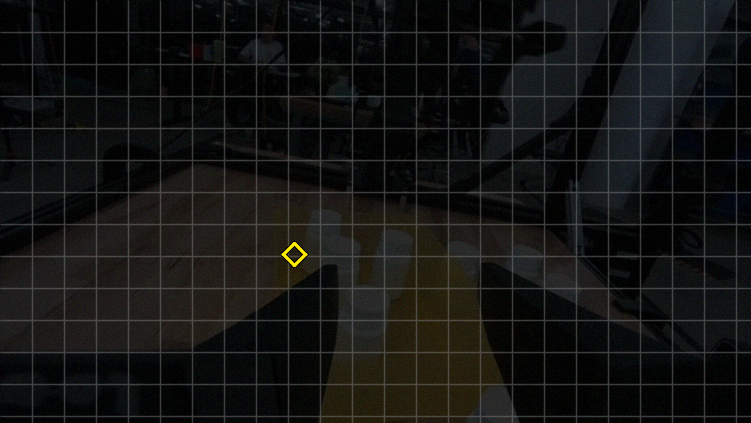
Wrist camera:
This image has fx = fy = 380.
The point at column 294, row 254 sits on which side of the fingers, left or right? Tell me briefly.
left
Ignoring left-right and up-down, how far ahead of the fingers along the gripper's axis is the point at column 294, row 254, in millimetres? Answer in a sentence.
It's 318mm.
